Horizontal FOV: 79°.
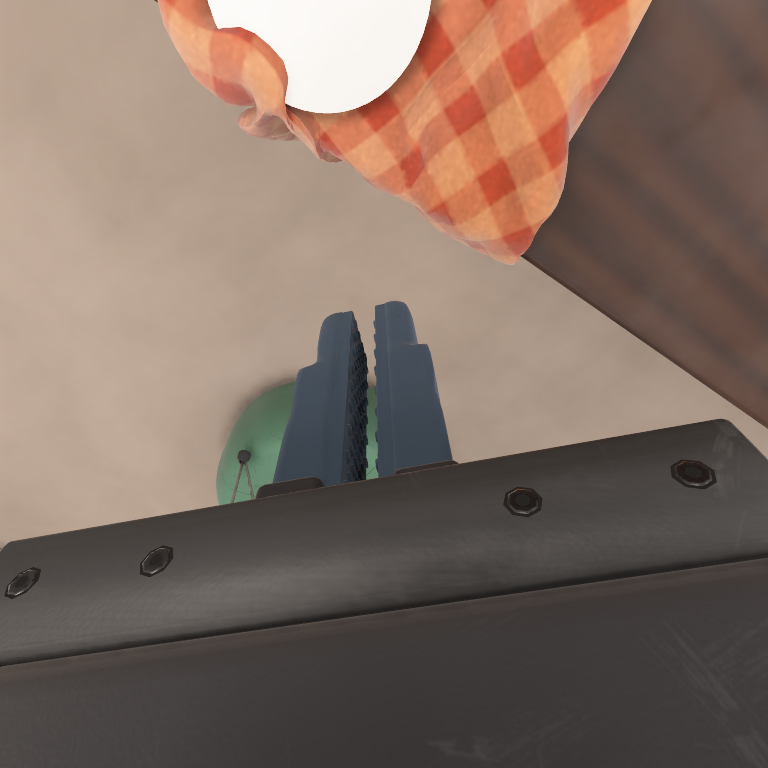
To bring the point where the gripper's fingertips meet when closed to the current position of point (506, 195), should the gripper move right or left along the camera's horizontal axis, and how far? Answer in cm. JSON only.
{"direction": "right", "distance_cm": 5.2}

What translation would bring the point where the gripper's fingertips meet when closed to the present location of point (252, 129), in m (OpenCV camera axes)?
(-0.047, -0.083, 0.030)

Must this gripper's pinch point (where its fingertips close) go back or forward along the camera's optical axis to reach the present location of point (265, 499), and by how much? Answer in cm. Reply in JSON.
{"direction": "back", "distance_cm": 8.3}

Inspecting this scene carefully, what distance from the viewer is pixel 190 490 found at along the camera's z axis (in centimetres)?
135.2

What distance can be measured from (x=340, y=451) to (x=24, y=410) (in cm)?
140.1

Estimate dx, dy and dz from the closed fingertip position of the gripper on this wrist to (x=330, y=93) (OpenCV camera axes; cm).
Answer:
(-1.3, -8.0, 0.1)

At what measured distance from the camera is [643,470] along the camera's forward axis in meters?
0.059

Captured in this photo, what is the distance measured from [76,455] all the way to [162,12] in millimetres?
1390

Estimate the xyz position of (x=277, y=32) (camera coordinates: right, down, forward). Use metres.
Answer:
(-0.033, -0.108, 0.142)

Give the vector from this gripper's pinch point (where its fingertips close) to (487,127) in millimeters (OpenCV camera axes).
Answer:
(42, -76, 15)

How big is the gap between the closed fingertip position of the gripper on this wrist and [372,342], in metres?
0.931

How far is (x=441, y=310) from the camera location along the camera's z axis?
40.77 inches

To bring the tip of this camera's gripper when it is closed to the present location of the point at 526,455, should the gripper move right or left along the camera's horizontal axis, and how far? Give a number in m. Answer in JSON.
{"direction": "right", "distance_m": 0.024}

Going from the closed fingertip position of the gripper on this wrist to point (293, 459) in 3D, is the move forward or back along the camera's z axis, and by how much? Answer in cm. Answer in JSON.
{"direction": "back", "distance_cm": 5.8}

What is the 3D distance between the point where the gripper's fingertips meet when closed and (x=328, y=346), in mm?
26

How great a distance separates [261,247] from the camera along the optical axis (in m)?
0.943

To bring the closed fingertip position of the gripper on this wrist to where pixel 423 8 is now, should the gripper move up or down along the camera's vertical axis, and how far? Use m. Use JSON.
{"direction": "up", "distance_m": 0.099}

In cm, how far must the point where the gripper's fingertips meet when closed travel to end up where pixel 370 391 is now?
96.2

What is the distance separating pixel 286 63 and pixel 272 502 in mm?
144

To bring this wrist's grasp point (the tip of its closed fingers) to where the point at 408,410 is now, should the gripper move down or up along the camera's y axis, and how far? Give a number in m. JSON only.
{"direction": "down", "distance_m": 0.022}
